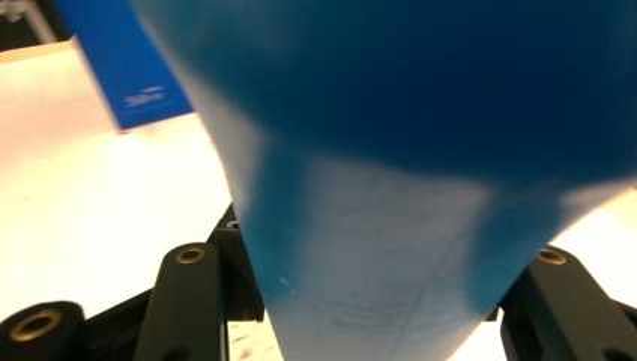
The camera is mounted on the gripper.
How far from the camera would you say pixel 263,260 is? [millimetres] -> 66 mm
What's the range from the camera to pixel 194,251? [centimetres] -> 7.6 cm
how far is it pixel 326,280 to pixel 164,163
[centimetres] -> 29.2 cm
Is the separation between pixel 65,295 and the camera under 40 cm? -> yep
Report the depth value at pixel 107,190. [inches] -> 11.3 in
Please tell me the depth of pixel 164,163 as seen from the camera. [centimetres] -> 31.0 cm
